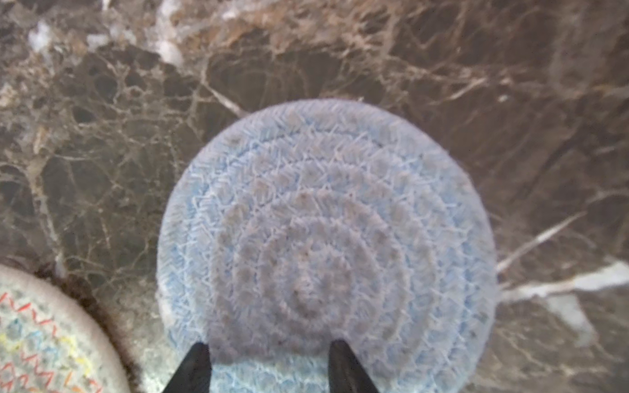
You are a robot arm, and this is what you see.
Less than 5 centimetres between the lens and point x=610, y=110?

No

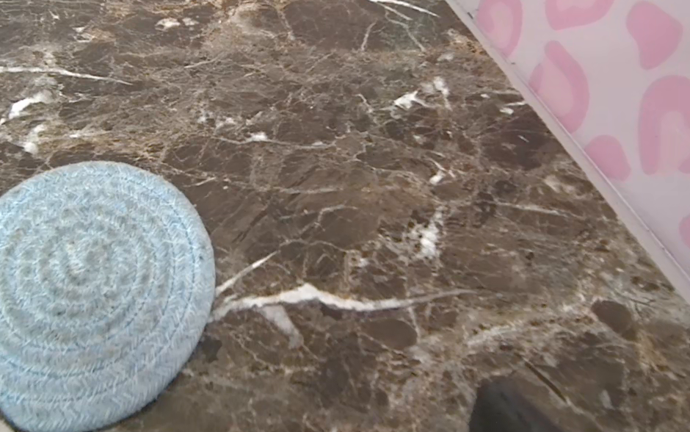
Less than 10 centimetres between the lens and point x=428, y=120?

No

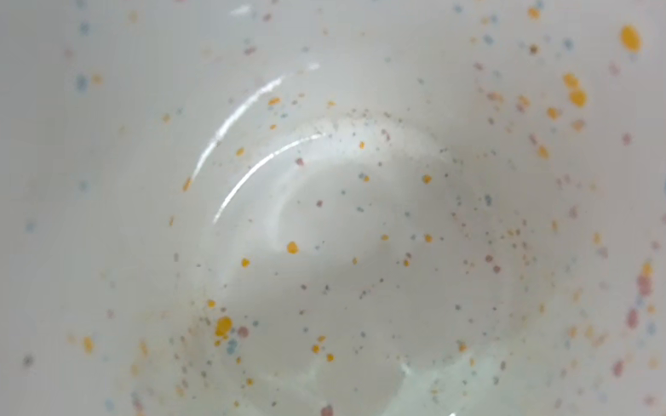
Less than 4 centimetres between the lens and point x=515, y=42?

No

